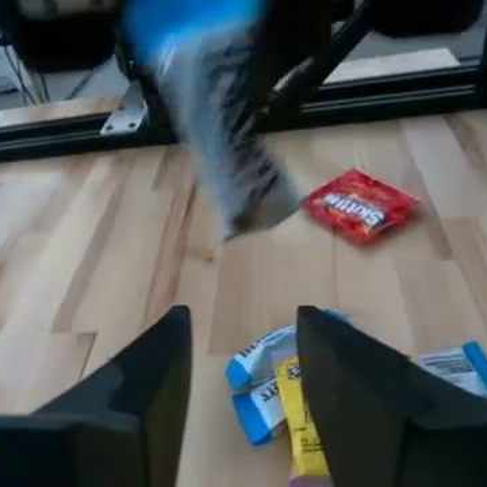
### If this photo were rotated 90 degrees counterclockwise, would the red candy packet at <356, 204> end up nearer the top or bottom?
Top

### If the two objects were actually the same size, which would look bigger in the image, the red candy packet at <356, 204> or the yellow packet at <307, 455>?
The yellow packet

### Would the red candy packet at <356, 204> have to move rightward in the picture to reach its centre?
No

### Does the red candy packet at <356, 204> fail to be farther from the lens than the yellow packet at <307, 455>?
No

